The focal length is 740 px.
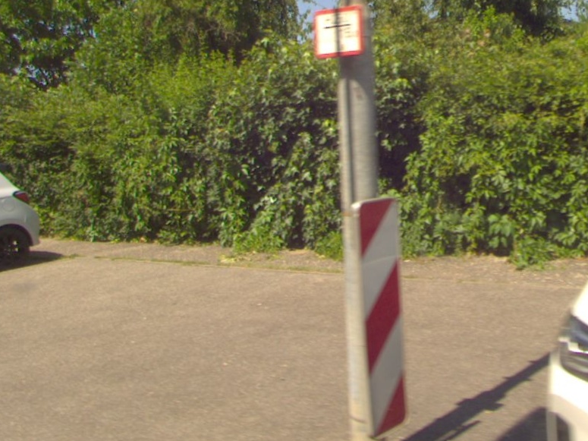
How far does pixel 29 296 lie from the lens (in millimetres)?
8240

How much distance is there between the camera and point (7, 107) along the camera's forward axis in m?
13.9

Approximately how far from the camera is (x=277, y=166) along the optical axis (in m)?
10.6

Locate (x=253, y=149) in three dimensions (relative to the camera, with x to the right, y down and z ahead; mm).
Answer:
(-531, -946, 10415)

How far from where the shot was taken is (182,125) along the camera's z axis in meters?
11.0

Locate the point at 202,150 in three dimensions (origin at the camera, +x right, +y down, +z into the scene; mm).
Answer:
(-1310, -995, 11183)

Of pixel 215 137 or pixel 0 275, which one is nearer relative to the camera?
pixel 0 275

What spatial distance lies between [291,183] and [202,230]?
1462mm

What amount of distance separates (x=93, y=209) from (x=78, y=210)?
520 millimetres

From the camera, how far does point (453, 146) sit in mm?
8541

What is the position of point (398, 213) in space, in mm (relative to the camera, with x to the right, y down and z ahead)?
(483, -30, 3389)

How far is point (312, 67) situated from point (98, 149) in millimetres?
4327

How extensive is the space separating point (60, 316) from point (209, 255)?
286 centimetres

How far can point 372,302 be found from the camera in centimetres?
663

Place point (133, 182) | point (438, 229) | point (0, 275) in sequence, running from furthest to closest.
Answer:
point (133, 182)
point (0, 275)
point (438, 229)

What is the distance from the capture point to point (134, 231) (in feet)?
39.5

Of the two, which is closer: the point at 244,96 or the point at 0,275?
the point at 0,275

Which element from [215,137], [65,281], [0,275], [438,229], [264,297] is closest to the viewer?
[264,297]

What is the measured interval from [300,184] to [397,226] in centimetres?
673

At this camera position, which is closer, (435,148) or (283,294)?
(283,294)

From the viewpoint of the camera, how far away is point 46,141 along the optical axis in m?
13.2

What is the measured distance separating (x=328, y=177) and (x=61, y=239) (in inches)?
196

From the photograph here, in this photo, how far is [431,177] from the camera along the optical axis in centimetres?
898
